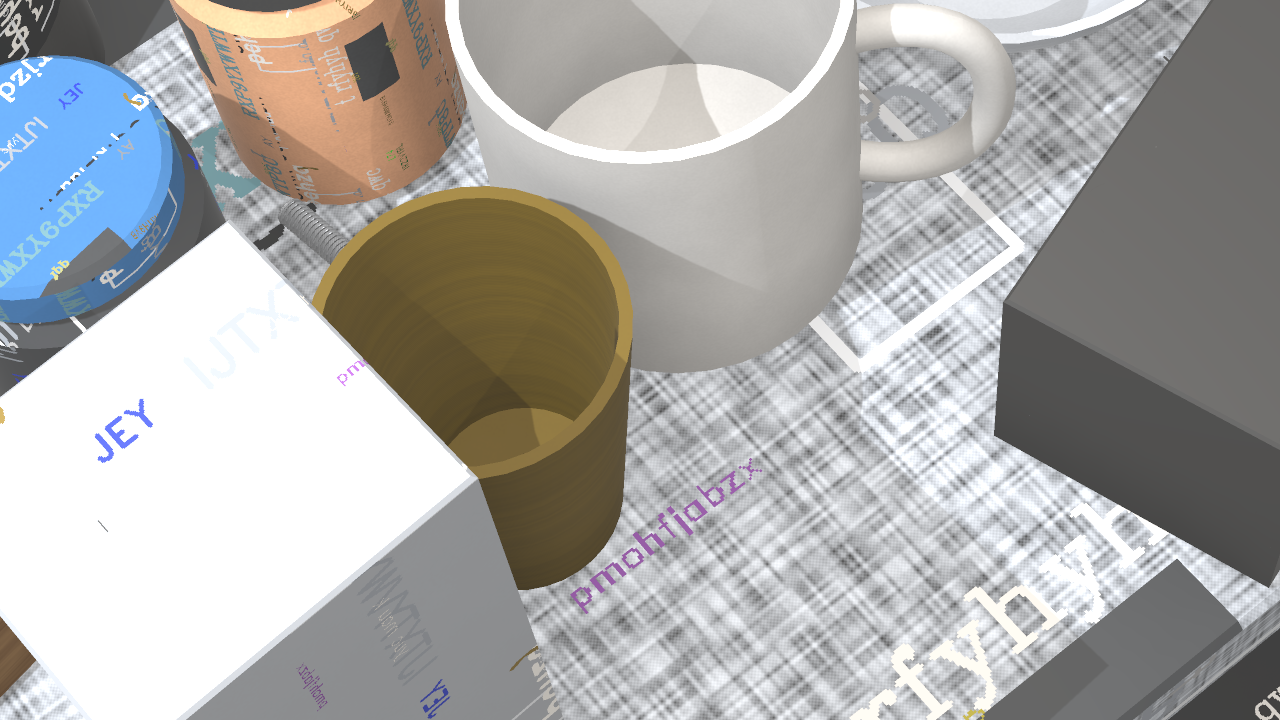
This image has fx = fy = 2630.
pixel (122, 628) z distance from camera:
17 inches
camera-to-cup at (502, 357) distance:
25 inches
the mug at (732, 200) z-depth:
23 inches
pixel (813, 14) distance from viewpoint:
25 inches
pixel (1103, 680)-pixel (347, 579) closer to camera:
pixel (347, 579)
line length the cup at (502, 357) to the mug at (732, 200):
3 inches
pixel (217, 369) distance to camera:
18 inches
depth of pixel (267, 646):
17 inches
